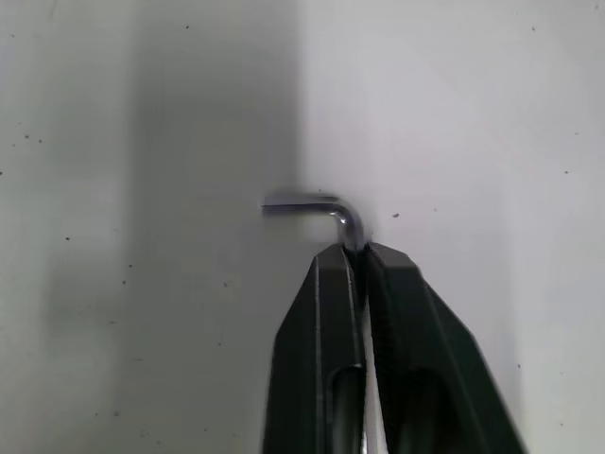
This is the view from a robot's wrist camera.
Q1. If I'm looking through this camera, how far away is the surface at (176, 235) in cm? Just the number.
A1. 9.9

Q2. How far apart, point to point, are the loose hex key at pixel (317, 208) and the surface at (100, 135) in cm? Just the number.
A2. 6.2

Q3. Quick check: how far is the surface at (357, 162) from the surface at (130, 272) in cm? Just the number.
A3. 6.8

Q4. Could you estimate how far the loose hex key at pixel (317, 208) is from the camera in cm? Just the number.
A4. 10.4

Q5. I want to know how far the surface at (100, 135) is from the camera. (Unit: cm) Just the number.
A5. 10.0

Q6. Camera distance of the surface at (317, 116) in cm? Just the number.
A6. 10.7

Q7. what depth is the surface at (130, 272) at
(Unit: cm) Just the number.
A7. 9.6

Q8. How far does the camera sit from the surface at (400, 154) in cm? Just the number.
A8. 10.8

